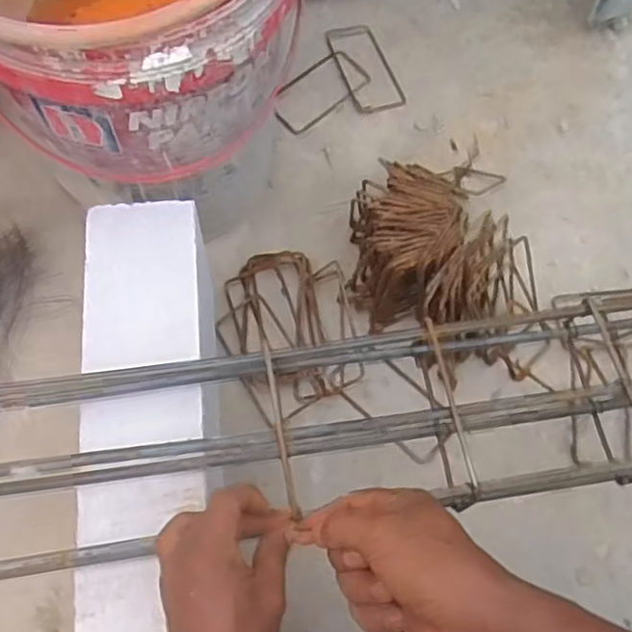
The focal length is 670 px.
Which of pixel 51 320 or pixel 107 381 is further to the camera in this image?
pixel 51 320

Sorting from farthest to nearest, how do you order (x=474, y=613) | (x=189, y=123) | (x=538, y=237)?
(x=538, y=237) → (x=189, y=123) → (x=474, y=613)

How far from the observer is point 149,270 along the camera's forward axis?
64.6 cm

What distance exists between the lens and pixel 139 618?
0.506m

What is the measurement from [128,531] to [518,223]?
65.8 centimetres

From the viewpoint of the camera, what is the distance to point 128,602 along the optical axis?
1.676ft

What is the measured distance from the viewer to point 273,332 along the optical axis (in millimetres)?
827

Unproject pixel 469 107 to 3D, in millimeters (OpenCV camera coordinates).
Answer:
(228, -310, 998)

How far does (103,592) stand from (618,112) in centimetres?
96.8

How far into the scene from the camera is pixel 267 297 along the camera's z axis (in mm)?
841

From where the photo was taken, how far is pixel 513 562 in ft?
2.529

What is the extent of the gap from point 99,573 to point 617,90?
39.21 inches

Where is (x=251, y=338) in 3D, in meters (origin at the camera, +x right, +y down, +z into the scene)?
(-0.080, 0.028, 0.837)

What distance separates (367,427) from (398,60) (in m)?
0.575

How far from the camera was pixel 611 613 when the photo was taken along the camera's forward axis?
0.754 metres

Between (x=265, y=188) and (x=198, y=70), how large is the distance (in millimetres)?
386

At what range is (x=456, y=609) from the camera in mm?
352

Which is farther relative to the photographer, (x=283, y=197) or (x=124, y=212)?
(x=283, y=197)

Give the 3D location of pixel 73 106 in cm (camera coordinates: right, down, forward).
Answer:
(-20.7, -17.9, 57.4)

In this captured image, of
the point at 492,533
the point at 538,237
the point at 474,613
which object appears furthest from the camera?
the point at 538,237

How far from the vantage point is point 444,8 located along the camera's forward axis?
1.094 meters

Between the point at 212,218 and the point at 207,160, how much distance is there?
118 millimetres

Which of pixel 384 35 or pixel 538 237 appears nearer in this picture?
pixel 538 237
